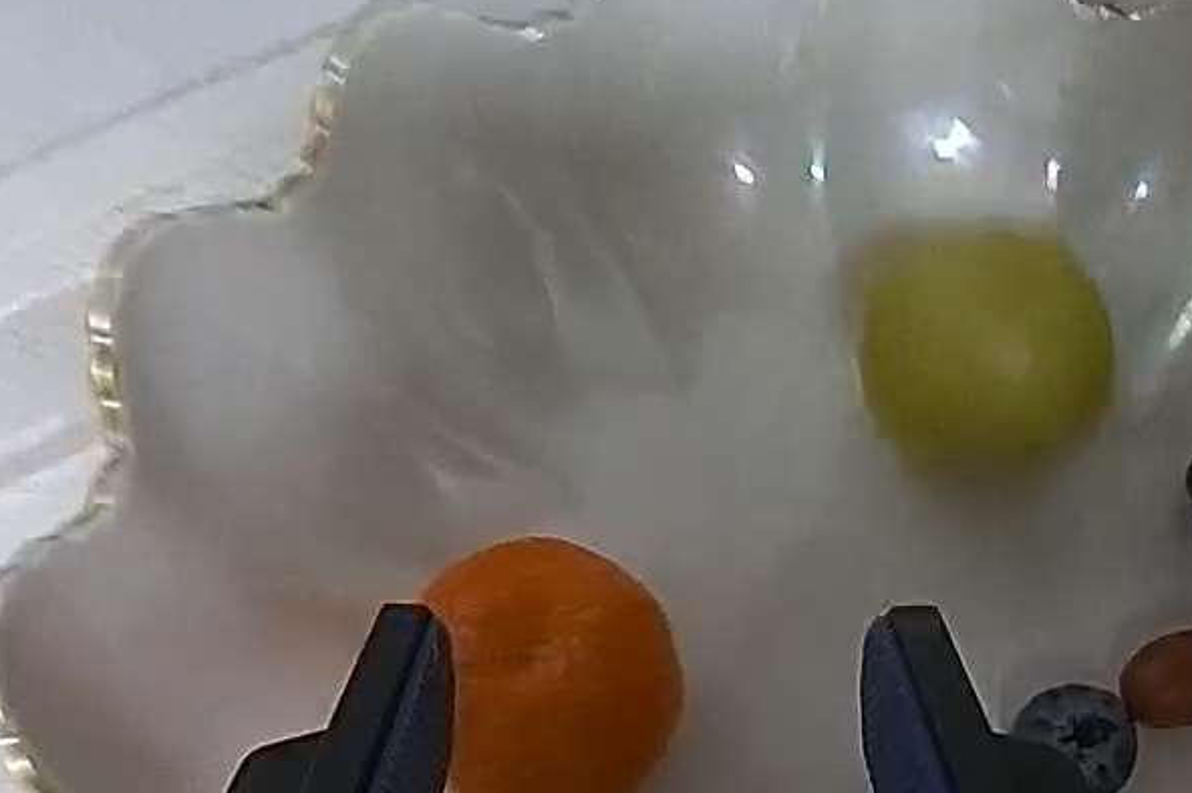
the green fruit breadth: 4.8 cm.
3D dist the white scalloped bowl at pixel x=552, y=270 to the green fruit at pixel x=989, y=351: 8.3 cm.
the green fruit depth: 21.4 cm.
